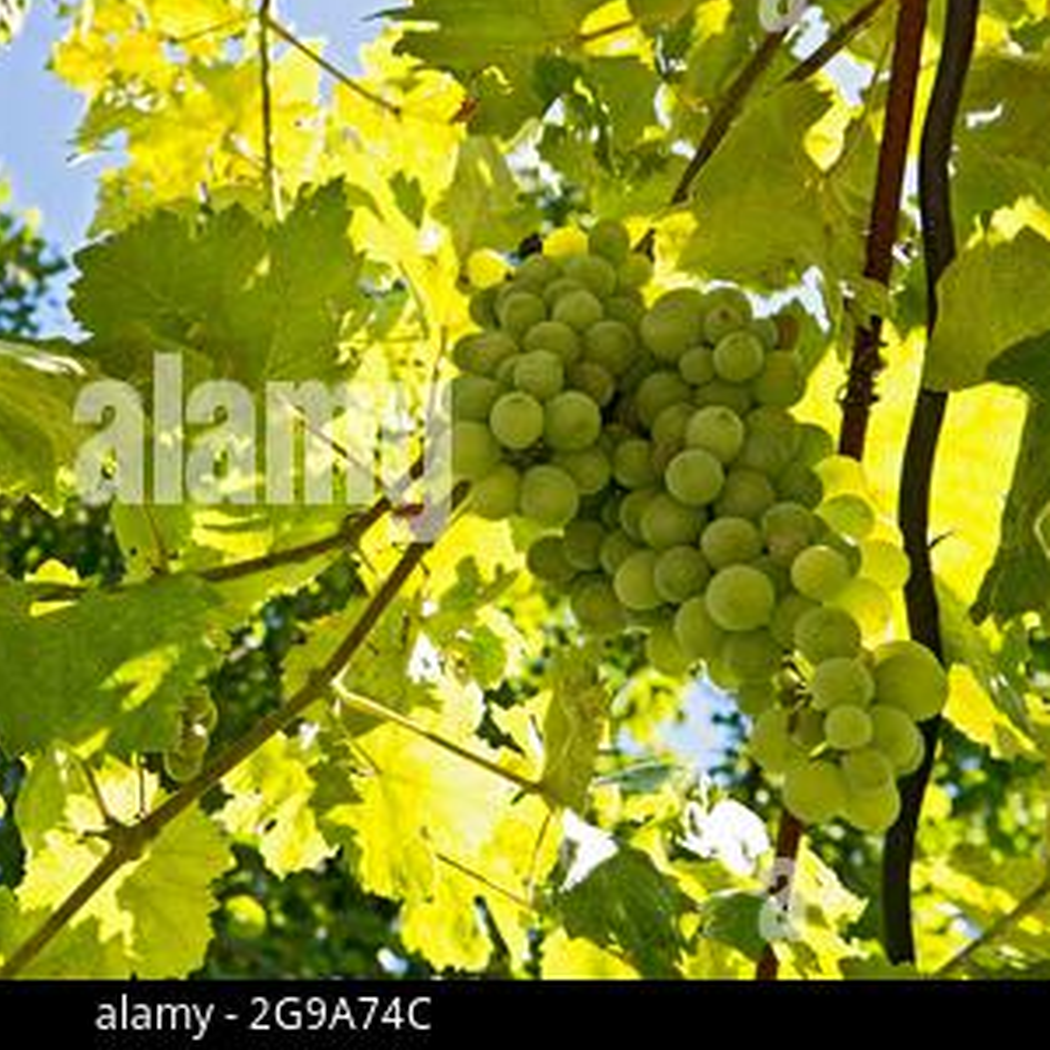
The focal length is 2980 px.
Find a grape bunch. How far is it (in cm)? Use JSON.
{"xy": [698, 509], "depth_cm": 78.9}
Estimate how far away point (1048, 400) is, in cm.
77.6
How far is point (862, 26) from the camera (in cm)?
97.5
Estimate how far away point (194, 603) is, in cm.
84.6
